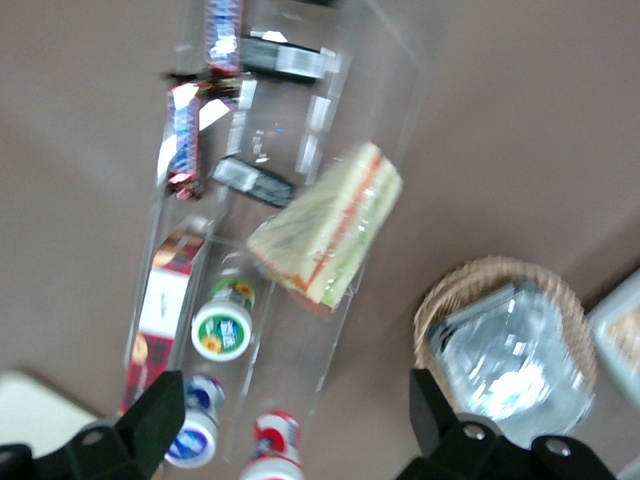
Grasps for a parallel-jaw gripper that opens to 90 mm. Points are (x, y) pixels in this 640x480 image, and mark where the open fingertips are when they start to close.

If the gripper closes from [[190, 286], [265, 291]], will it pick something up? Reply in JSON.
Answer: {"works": false, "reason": "slips"}

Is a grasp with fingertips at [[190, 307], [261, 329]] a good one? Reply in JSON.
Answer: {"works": true}

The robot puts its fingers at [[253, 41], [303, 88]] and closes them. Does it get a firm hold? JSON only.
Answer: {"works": false, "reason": "too_narrow"}

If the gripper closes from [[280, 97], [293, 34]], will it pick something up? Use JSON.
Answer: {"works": true}

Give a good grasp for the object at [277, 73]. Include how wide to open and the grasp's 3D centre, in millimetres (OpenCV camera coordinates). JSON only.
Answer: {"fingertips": [[277, 95], [285, 34]], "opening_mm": 52, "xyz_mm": [-39, -159, 350]}

